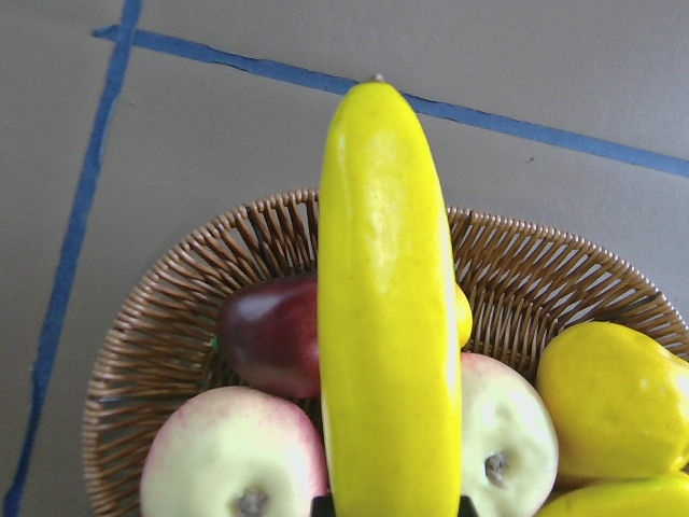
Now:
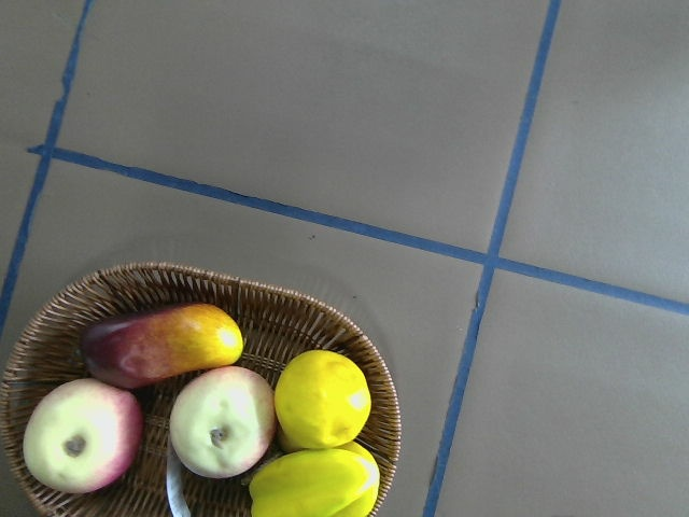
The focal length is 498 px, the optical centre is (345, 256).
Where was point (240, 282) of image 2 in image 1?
[473, 217]
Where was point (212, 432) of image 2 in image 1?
[488, 461]
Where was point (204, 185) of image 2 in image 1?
hidden
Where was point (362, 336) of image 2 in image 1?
[660, 296]
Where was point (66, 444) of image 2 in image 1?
[234, 502]
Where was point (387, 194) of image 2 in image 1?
[630, 94]
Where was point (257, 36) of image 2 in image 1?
out of view
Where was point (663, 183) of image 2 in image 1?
out of view
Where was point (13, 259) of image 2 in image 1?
[76, 204]
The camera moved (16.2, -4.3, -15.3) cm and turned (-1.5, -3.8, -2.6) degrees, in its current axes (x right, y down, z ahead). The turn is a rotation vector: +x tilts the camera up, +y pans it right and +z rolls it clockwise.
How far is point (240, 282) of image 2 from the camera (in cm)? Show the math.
Match in image 1: (473, 217)
Lens distortion: small
Corrected for the turn = (473, 217) rotated by (1.5, 3.8, 2.6) degrees = (511, 210)
Shift in x = 511 - 240 = 271 px
Pixels from centre = 511 - 345 = 166 px
Depth = (focal length · move right - pixels from centre · move ahead) / shift = (498 · 16.2 - 166 · (-15.3)) / 271 = (8067.6 - (-2539.8)) / 271 = 10607.4 / 271 = 39.1 cm
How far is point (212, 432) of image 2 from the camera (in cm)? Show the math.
Match in image 1: (488, 461)
Lens distortion: small
Corrected for the turn = (488, 461) rotated by (1.5, 3.8, 2.6) degrees = (513, 457)
Shift in x = 513 - 212 = 301 px
Pixels from centre = 513 - 345 = 168 px
Depth = (focal length · move right - pixels from centre · move ahead) / shift = (498 · 16.2 - 168 · (-15.3)) / 301 = (8067.6 - (-2570.4)) / 301 = 10638 / 301 = 35.3 cm
